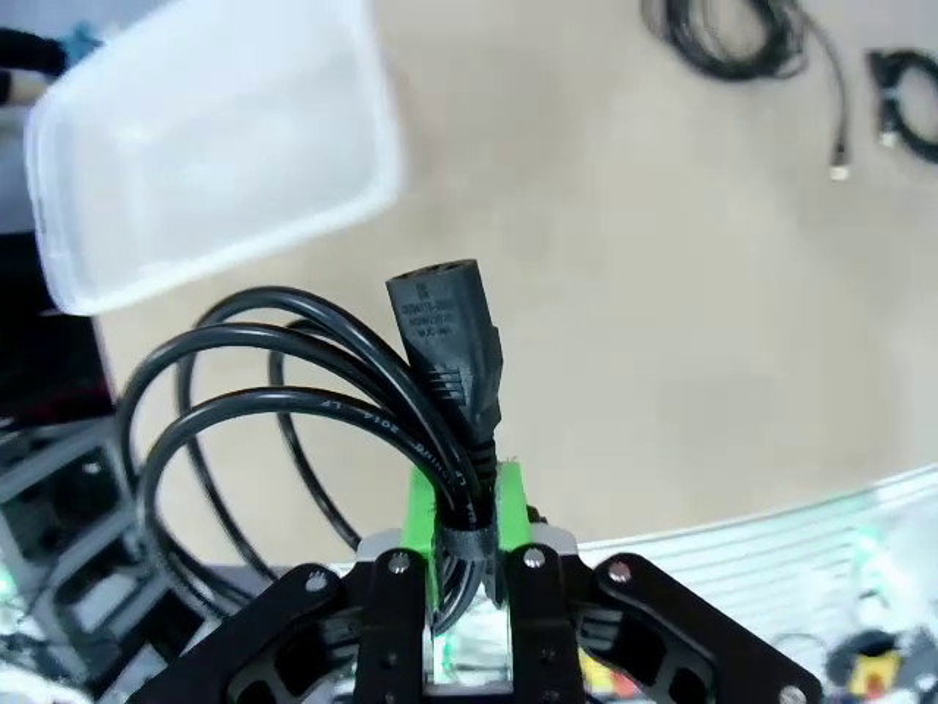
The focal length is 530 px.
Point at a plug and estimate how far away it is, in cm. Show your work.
Position in the image: (443, 330)
Edges: (423, 387), (502, 362)
Span in pixels = √((502 − 423)² + (387 − 362)²) = 83 px
Physical span ≈ 2.2 cm
Depth = focal length × physical span / span in pixels = 530 × 2.2 / 83 = 14.0 cm
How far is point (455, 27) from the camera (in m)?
0.388
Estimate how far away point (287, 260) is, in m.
0.455
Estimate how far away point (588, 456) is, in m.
0.470
